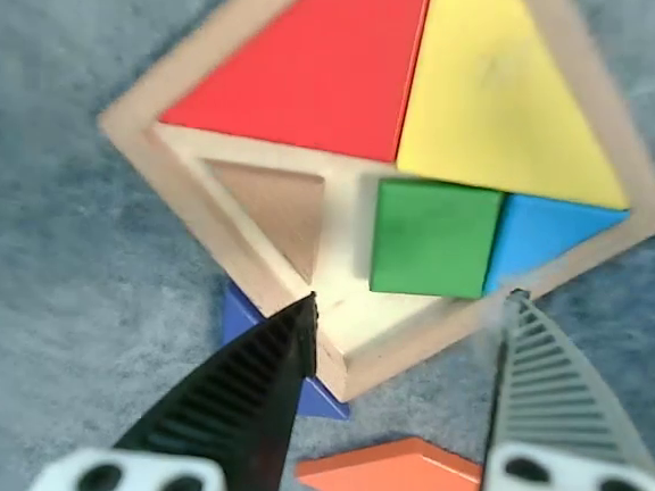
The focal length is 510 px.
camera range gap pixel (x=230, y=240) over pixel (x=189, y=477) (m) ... 0.086
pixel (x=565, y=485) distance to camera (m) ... 0.070
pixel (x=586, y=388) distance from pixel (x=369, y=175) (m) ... 0.086
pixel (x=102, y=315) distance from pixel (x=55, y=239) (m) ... 0.031
